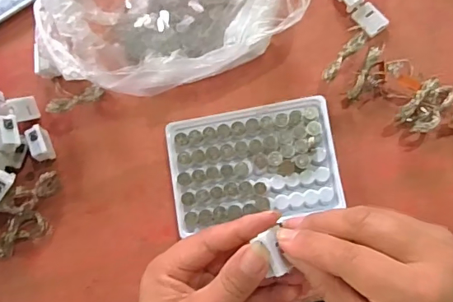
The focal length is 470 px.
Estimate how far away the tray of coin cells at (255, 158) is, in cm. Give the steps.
Edge pixels: (170, 180), (335, 151)
Actual size ~ 13.3 cm
Size in the image = sqrt((335 - 170)**2 + (180 - 151)**2) = 168 px
Depth = focal length * actual size / size in the image = 470 * 13.3 / 168 = 37.2 cm
